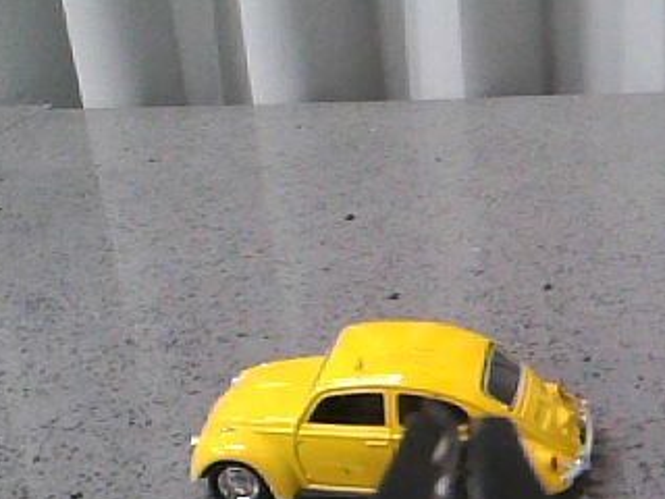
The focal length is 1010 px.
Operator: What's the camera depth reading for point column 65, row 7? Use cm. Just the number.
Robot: 71.4
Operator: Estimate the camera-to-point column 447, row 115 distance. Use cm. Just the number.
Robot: 63.1
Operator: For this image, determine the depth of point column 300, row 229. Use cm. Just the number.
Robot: 47.7
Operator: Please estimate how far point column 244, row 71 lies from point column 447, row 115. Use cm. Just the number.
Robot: 16.4
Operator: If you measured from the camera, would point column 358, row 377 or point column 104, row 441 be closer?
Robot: point column 358, row 377
